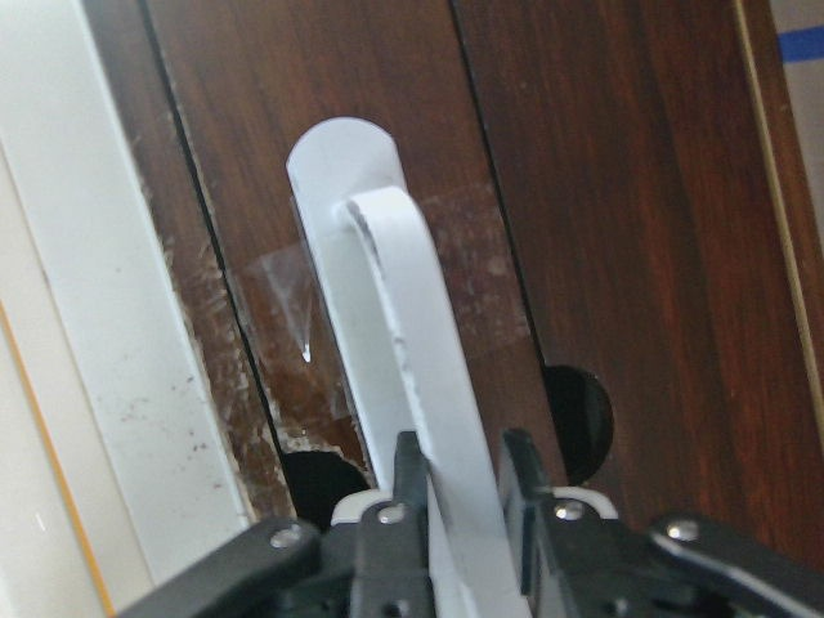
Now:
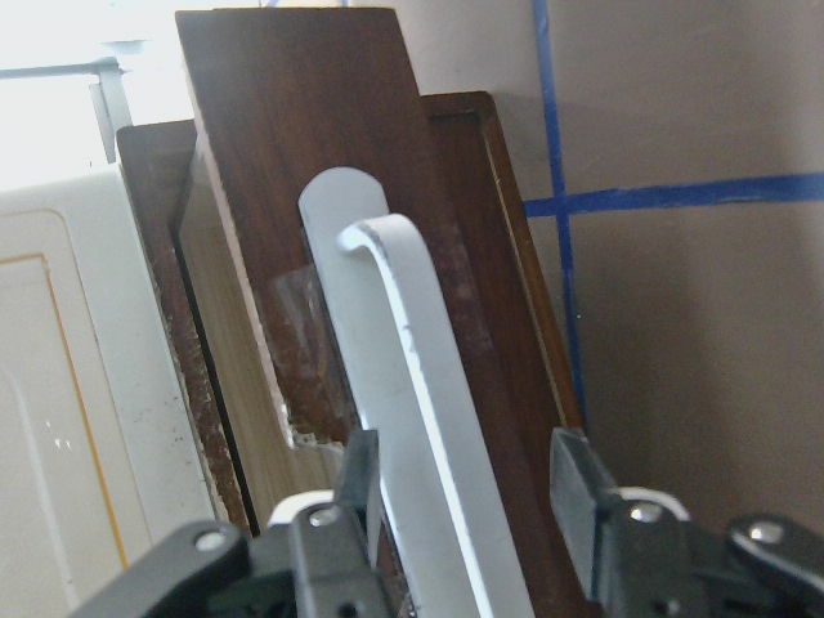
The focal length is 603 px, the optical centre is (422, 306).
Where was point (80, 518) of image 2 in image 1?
[42, 577]
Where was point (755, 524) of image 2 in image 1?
on the gripper
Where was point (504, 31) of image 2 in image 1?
out of view
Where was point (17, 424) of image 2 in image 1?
out of view
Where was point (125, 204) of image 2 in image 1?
[82, 29]
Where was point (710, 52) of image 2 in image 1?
out of view
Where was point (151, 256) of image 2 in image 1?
[132, 129]
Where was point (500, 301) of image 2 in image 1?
[731, 211]
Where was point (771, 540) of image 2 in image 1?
on the gripper
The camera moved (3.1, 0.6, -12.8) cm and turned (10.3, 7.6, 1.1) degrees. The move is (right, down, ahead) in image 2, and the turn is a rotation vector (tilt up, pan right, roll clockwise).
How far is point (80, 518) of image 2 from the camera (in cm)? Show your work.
In image 1: (42, 577)
Lens distortion: small
With the camera's turn undone = (42, 577) rotated by (-10.3, -7.6, -1.1) degrees = (-128, 771)
Parallax in y = 771 - 518 = 253 px
Pixels from centre = 771 - 306 = 465 px
Depth = (focal length · move down - pixels from centre · move ahead) / parallax = (603 · 0.6 - 465 · (-12.8)) / 253 = (361.8 - (-5952)) / 253 = 6313.8 / 253 = 25.0 cm
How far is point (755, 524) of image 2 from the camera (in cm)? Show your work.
In image 1: it moves with the camera, so can't triangulate
Estimated depth ≈ 10.4 cm
